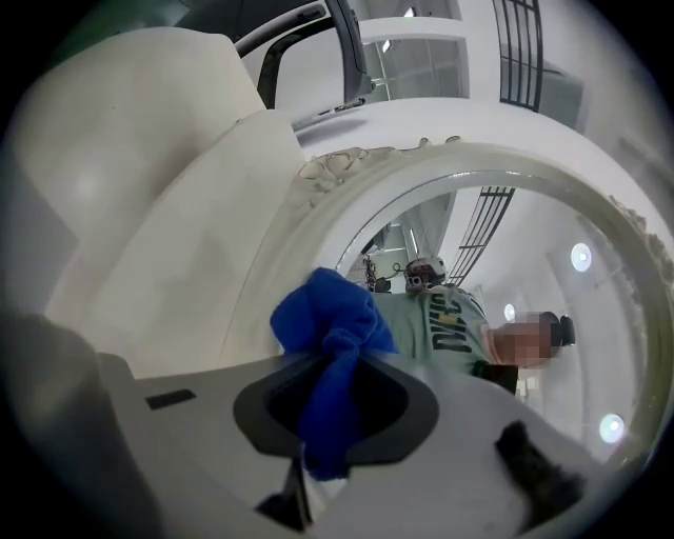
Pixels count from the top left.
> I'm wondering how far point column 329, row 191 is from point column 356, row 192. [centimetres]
6.0 cm
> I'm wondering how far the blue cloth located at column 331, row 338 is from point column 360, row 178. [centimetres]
18.8 cm
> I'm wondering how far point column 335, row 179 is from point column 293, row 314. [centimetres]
21.3 cm
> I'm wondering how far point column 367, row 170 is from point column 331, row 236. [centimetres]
11.8 cm
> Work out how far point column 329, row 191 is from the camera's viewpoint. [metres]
0.218 m
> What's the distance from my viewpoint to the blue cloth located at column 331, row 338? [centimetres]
9.4 cm
